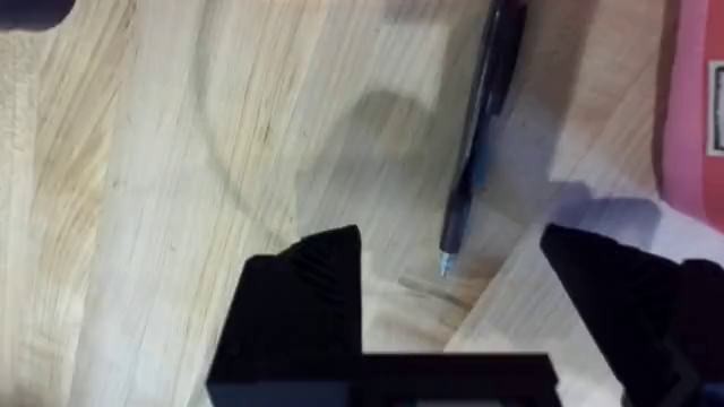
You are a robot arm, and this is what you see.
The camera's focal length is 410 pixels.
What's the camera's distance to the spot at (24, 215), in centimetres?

26.7 centimetres.

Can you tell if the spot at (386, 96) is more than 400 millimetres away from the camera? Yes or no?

No.

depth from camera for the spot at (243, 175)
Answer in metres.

0.230 metres.

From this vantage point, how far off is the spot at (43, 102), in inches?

9.2 inches.

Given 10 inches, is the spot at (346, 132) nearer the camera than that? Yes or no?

Yes.

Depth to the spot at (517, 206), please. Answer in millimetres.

212 millimetres.

